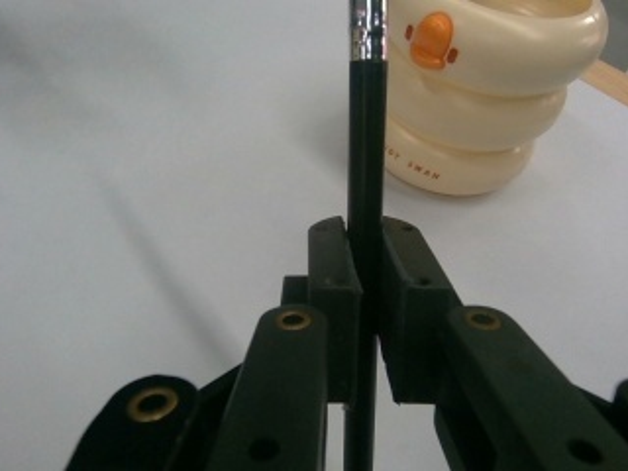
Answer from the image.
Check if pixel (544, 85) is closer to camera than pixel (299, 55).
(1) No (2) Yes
(2)

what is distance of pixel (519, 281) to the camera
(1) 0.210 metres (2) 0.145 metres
(1)

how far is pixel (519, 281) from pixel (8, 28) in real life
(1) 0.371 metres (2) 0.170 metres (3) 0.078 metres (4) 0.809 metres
(1)

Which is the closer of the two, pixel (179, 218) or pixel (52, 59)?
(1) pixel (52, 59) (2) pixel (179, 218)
(2)

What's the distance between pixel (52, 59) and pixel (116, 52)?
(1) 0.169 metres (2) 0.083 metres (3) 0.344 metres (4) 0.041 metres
(4)

